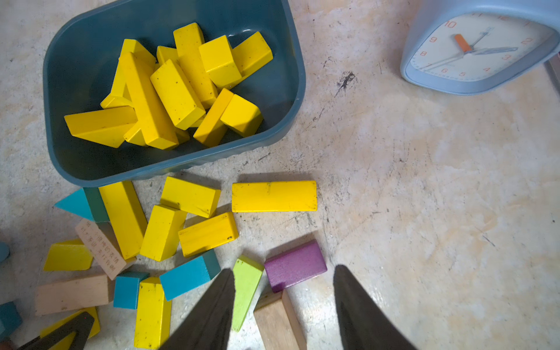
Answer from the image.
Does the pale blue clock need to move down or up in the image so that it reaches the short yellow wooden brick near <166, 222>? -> Down
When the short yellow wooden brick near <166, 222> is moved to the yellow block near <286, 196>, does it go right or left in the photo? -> Right
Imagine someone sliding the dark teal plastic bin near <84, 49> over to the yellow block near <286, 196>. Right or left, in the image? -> Right
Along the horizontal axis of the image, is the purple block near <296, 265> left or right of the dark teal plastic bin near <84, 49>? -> Right
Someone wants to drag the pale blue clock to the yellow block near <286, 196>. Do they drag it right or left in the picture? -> Left
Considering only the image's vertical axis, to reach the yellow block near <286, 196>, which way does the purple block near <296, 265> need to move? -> Up
